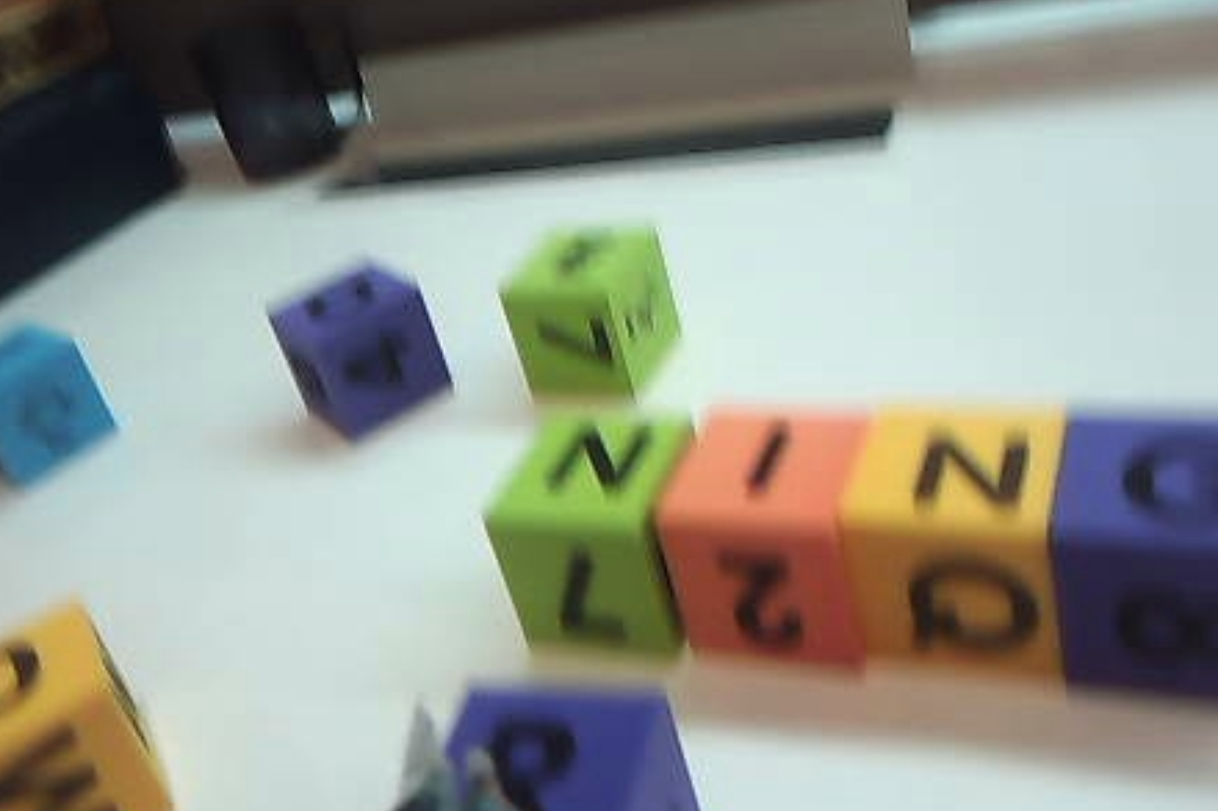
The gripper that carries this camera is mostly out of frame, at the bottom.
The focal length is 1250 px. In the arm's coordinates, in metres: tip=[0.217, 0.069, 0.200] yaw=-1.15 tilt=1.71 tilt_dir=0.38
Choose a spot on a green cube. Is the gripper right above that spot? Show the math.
Green cube: pixel (591, 308)
Going straight down, the gripper lands: below the picture
Gap right in the picture ≈ -0.019 m
Gap up in the picture ≈ 0.372 m
Picture right, in the arm's axes = (cos(yaw), sin(yaw)) = (cos(-1.15), sin(-1.15)) = (0.408, -0.913)
Picture up, in the arm's axes = (-sin(yaw), cos(yaw)) = (0.913, 0.408)
Move = gap right × picture right + gap up × picture up = -0.019 × (0.408, -0.913) + 0.372 × (0.913, 0.408) = (0.332, 0.169) m
New position = tip + move = (0.217, 0.069) + (0.332, 0.169) = (0.549, 0.238) m
Length of the move = √(0.332² + 0.169²) = 0.373 m
Lined up (within 0.02 m)? 0.373 ≥ 0.02, so no
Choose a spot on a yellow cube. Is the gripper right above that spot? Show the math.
Yellow cube: pixel (42, 773)
Going straight down, the gripper lands: below the picture
Gap right in the picture ≈ -0.179 m
Gap up in the picture ≈ 0.193 m
Picture right, in the arm's axes = (cos(yaw), sin(yaw)) = (cos(-1.15), sin(-1.15)) = (0.408, -0.913)
Picture up, in the arm's axes = (-sin(yaw), cos(yaw)) = (0.913, 0.408)
Move = gap right × picture right + gap up × picture up = -0.179 × (0.408, -0.913) + 0.193 × (0.913, 0.408) = (0.103, 0.242) m
New position = tip + move = (0.217, 0.069) + (0.103, 0.242) = (0.320, 0.311) m
Length of the move = √(0.103² + 0.242²) = 0.263 m
Lined up (within 0.02 m)? 0.263 ≥ 0.02, so no
